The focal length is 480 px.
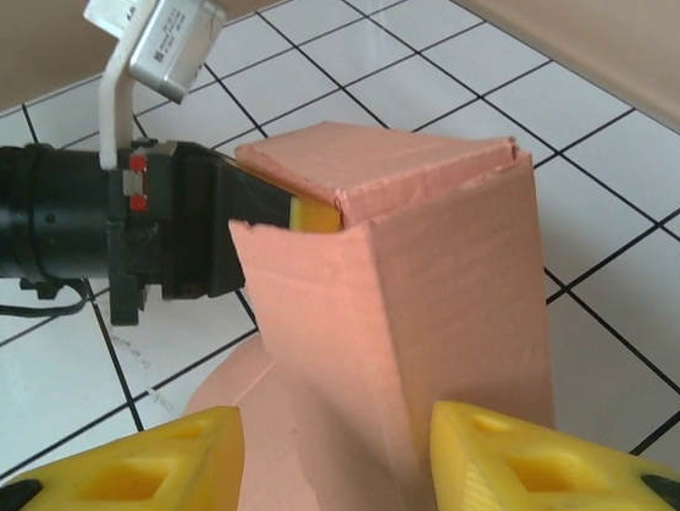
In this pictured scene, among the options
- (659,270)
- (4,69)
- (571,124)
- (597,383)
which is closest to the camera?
(597,383)

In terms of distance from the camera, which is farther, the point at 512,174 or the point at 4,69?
the point at 4,69

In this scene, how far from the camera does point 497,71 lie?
50.2 centimetres

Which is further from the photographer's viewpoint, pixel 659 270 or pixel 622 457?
pixel 659 270

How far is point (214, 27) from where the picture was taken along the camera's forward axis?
0.18 metres

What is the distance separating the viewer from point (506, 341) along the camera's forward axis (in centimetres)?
10.3

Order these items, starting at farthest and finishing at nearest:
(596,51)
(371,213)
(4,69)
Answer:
(4,69), (596,51), (371,213)

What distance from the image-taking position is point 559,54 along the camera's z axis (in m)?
0.52

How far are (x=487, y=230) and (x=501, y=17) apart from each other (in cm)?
56.7

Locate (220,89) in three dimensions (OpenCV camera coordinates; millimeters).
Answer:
(-131, -181, 520)

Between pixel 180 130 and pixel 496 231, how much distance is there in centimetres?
45.2

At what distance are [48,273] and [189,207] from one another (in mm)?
65

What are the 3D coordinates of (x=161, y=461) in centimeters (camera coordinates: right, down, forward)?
(-2.6, 3.0, 7.0)

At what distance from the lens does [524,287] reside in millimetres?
103

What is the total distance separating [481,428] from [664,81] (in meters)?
0.51

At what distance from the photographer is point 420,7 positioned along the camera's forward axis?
58.6 cm

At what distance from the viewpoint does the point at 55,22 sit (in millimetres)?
550

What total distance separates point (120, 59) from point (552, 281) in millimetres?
313

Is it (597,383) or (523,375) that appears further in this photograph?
(597,383)

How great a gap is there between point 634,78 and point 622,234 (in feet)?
0.66

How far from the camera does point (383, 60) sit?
1.735ft

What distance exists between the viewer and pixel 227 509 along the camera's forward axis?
0.08 meters

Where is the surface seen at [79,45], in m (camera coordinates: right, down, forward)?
(-0.321, -0.258, 0.576)
